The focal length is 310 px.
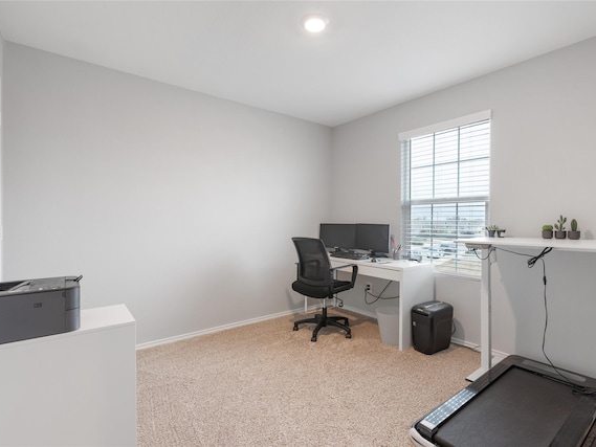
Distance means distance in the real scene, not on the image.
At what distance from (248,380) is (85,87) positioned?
2.84 m

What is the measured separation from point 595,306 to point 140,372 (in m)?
3.57

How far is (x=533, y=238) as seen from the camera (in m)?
2.54

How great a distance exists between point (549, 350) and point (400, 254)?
1.56 metres

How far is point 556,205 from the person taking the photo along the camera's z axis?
245 cm

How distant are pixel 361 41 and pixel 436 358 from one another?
275 cm

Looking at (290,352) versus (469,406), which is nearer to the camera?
(469,406)

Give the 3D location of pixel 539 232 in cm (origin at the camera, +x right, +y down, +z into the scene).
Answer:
(200, 8, 254)

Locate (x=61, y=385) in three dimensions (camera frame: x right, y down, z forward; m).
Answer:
(-0.91, 0.62, 1.21)

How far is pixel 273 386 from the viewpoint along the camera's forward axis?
2.34 meters

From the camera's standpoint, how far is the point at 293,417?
1.98 meters

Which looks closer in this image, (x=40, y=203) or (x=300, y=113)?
(x=40, y=203)

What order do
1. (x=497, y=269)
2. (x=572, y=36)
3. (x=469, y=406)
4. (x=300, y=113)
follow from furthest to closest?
1. (x=300, y=113)
2. (x=497, y=269)
3. (x=572, y=36)
4. (x=469, y=406)

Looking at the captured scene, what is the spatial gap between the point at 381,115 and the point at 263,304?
2.76 m

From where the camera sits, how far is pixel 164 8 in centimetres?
205

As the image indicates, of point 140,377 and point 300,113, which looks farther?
point 300,113

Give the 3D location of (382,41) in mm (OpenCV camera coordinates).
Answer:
(646, -1382, 2347)

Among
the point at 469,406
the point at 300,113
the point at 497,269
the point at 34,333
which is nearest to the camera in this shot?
the point at 34,333

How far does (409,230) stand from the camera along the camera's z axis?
143 inches

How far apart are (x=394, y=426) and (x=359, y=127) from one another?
133 inches

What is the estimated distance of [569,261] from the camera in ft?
7.85

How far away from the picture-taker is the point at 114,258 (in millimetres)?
2895

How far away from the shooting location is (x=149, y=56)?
2.63 metres
